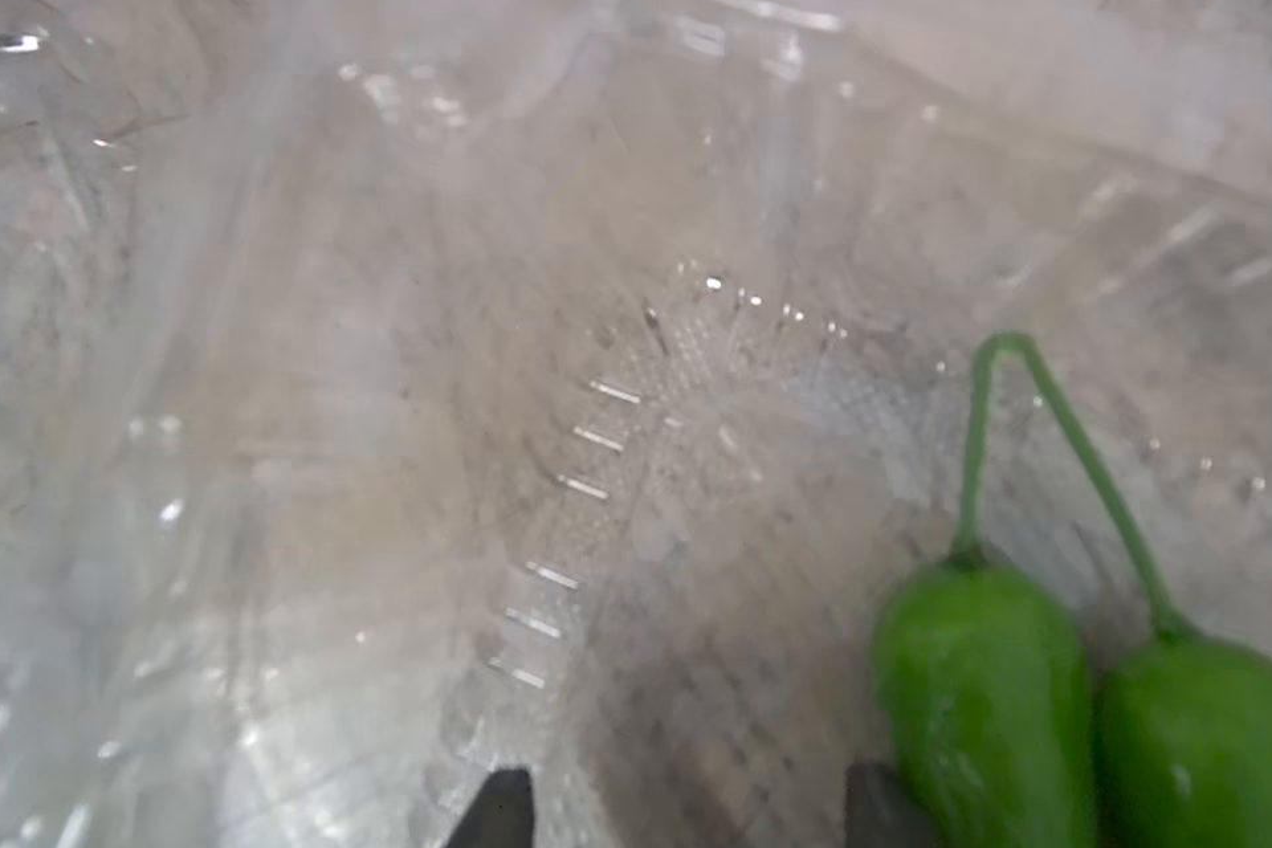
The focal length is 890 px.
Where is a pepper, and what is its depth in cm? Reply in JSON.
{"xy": [975, 639], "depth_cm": 9.1}
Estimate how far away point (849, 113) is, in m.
0.116
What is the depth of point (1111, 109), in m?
0.112
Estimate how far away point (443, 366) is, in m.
0.118
